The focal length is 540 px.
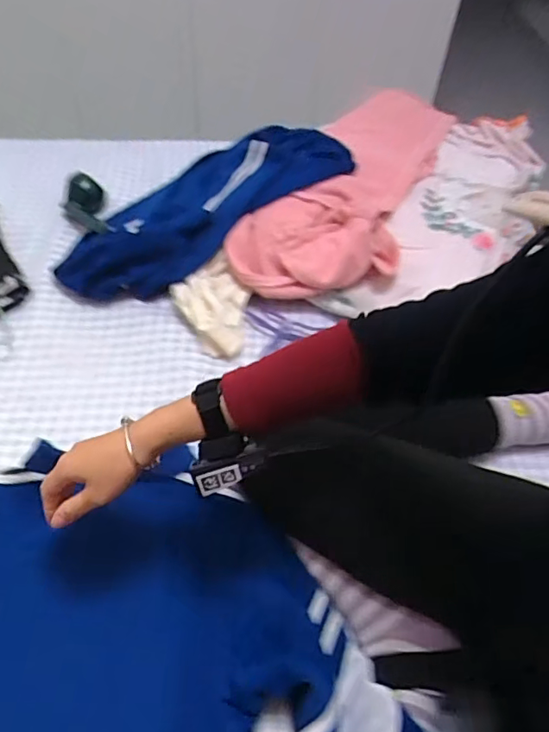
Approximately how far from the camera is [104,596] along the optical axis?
0.57m

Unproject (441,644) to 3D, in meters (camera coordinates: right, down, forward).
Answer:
(0.166, 0.277, 0.539)

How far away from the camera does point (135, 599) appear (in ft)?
1.89

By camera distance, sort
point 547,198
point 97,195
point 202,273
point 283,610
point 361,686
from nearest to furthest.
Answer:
point 547,198
point 361,686
point 283,610
point 202,273
point 97,195

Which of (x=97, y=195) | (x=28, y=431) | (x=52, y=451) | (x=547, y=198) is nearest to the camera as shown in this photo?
(x=547, y=198)

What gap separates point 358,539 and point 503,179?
81.7 cm

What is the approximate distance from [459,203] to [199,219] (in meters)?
0.47

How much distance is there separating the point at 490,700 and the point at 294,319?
552 mm

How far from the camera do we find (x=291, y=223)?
2.899 feet

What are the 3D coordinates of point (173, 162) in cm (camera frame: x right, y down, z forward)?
(-22.8, -46.0, 122.6)

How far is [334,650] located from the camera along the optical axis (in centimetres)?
55.4

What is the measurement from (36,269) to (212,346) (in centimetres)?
34.8

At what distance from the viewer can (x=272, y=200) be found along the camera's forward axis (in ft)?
2.97

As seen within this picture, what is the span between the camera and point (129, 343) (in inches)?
32.46

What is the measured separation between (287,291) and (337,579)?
0.45 metres

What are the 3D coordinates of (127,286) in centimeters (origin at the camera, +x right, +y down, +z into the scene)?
(-23.5, -12.7, 86.3)

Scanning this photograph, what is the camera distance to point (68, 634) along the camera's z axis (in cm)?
54.9

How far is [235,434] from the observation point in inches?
18.63

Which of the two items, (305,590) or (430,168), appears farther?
(430,168)

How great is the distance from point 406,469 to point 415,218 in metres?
0.50

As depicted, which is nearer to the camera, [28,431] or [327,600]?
[327,600]

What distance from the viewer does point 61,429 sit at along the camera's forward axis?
725 mm

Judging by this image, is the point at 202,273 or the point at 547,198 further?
the point at 202,273
